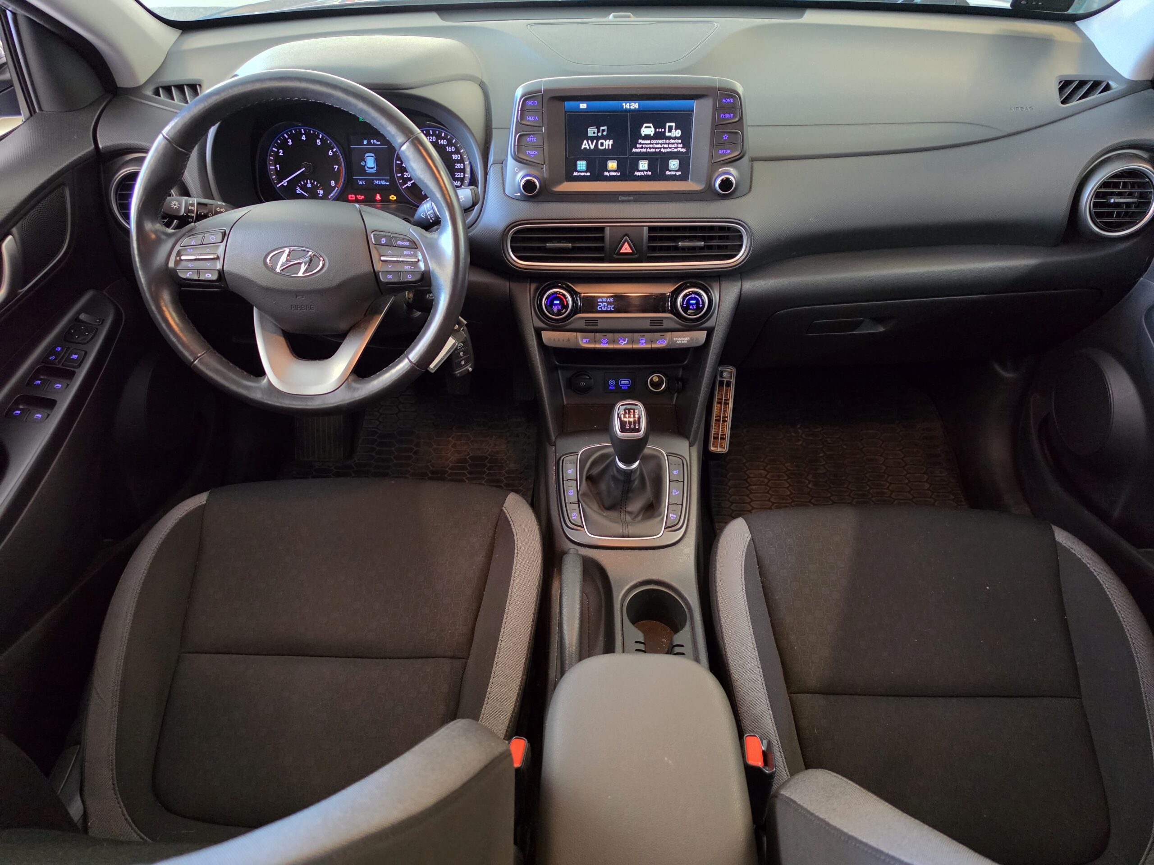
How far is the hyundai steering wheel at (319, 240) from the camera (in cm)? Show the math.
Endpoints: (297, 70), (297, 412)
Physical size ≈ 38.6 cm
Size in pixels = 412 − 70 = 342 px
Focal length ≈ 770 px
Distance = focal length × physical size / size in pixels = 770 × 38.6 / 342 = 86.9 cm
